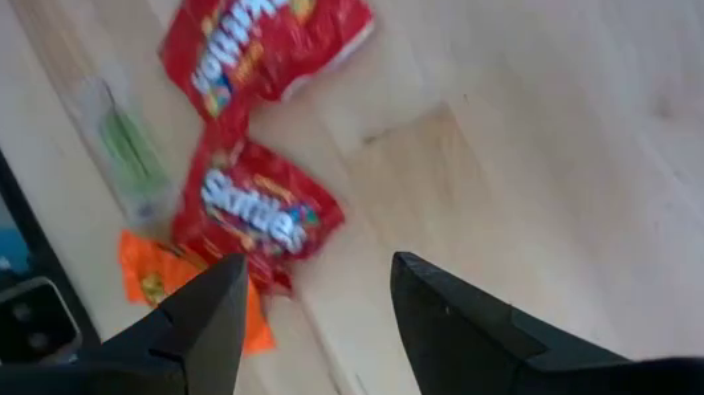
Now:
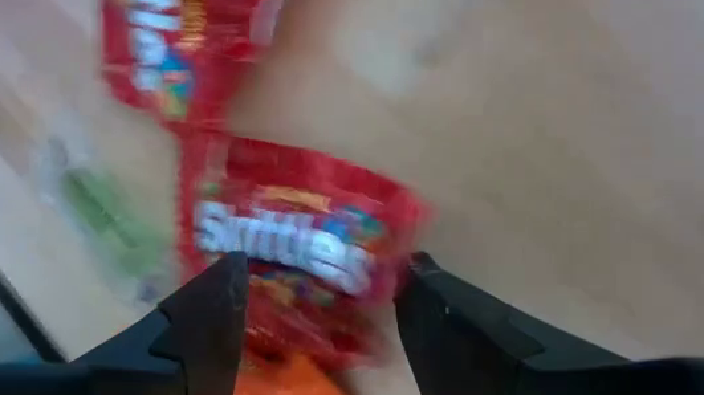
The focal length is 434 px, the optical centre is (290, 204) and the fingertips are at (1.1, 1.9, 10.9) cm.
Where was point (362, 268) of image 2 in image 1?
[300, 240]
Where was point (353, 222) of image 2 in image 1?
[304, 213]
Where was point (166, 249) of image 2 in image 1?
[172, 187]
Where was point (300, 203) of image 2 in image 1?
[276, 193]
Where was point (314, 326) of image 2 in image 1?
[263, 265]
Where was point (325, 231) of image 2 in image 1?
[286, 213]
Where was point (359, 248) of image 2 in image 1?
[302, 229]
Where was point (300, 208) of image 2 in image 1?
[275, 196]
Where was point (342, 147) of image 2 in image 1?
[309, 169]
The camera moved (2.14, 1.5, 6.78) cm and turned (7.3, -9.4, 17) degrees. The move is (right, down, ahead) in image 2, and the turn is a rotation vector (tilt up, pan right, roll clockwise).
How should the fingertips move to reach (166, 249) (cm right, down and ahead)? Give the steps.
In image 1: (172, 187)
Lens distortion: small
With the camera's turn undone = (172, 187) rotated by (-7.3, 9.4, -17) degrees = (253, 266)
Disparity in x = 253 − 166 = 87 px
Pixels from centre = 253 − 290 = -37 px
Depth = (focal length × move right − pixels from centre × move ahead) ÷ disparity = (434 × 2.14 − (-37) × 6.78) ÷ 87 = (928.76 − (-250.86)) ÷ 87 = 1179.62 ÷ 87 = 13.6 cm
Right of the camera = (x − centre x) × depth ÷ focal length = (166 − 290) × 13.6 ÷ 434 = -3.9 cm
Down from the camera = (y − centre y) × depth ÷ focal length = (249 − 204) × 13.6 ÷ 434 = 1.4 cm
From the fingertips = (right, down, depth) − fingertips = (-3.9, 1.4, 13.6) − (1.1, 1.9, 10.9) = (-5.0, -0.5, 2.7) cm
Between the fingers? no
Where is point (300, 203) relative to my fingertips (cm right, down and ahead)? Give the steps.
In image 1: (276, 193)
Lens distortion: small
With the camera's turn undone = (276, 193) rotated by (-7.3, 9.4, -17) degrees = (352, 242)
Disparity in x = 352 − 300 = 52 px
Pixels from centre = 352 − 290 = 62 px
Depth = (focal length × move right − pixels from centre × move ahead) ÷ disparity = (434 × 2.14 − 62 × 6.78) ÷ 52 = (928.76 − 420.36) ÷ 52 = 508.4 ÷ 52 = 9.8 cm
Right of the camera = (x − centre x) × depth ÷ focal length = (300 − 290) × 9.8 ÷ 434 = 0.2 cm
Down from the camera = (y − centre y) × depth ÷ focal length = (203 − 204) × 9.8 ÷ 434 = 0.0 cm
From the fingertips = (right, down, depth) − fingertips = (0.2, 0.0, 9.8) − (1.1, 1.9, 10.9) = (-0.9, -1.9, -1.1) cm
Between the fingers? no
